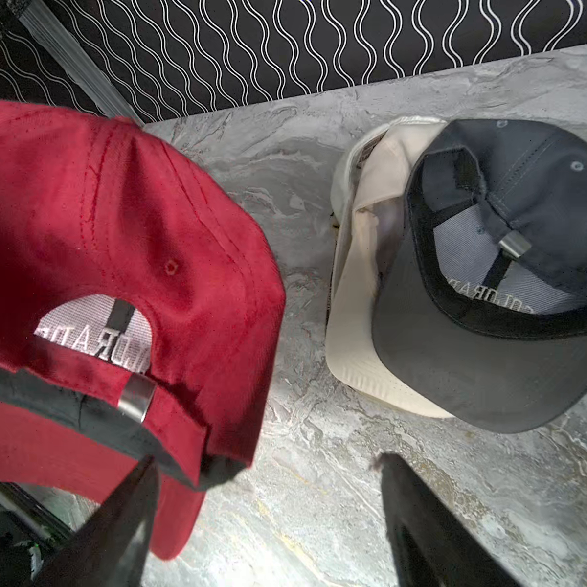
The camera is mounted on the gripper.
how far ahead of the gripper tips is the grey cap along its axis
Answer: About 201 millimeters
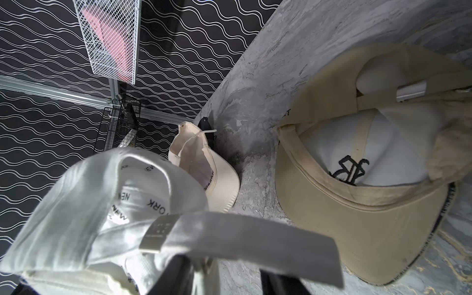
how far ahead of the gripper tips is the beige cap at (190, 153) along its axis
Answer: About 395 millimeters
